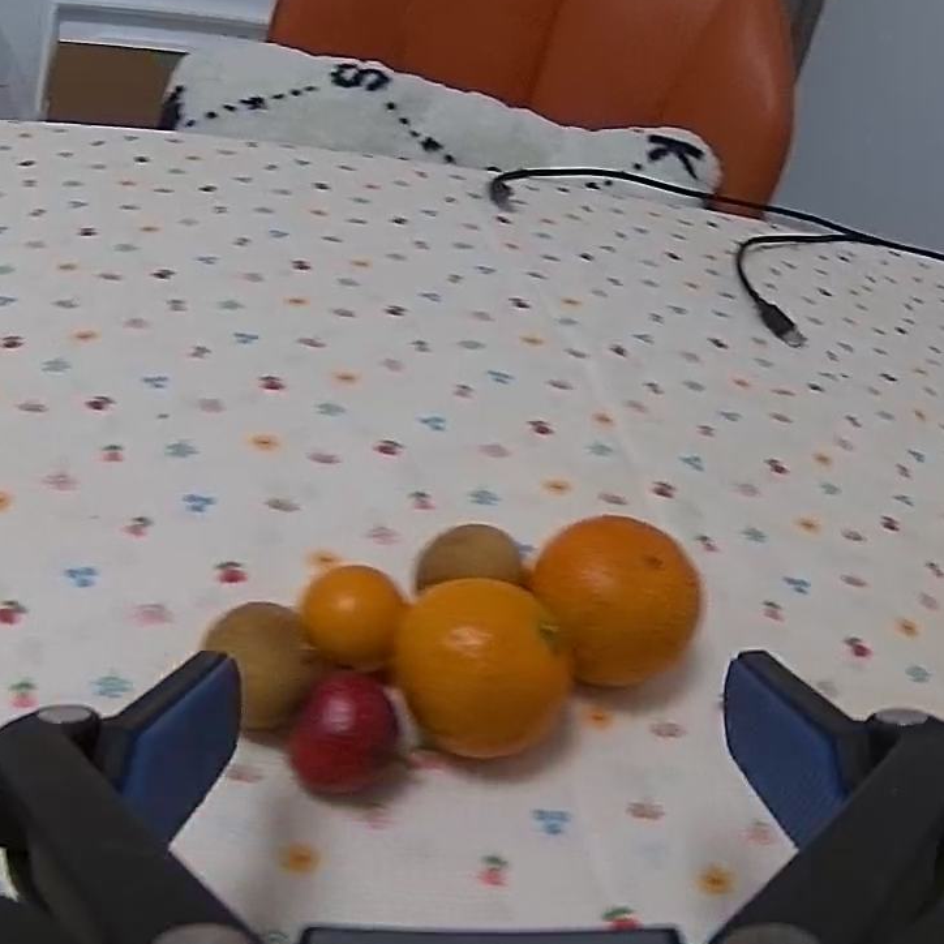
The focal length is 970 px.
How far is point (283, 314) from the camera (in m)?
0.34
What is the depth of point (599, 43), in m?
0.84
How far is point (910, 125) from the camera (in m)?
1.41
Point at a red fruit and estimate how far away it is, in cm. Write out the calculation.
Pixel: (344, 730)
Edge pixels: (307, 700), (384, 773)
Size in pixels = sqrt((384 - 307)^2 + (773 - 700)^2) = 106 px
Actual size ≈ 2.1 cm
Depth = focal length * actual size / size in pixels = 970 * 2.1 / 106 = 19.2 cm
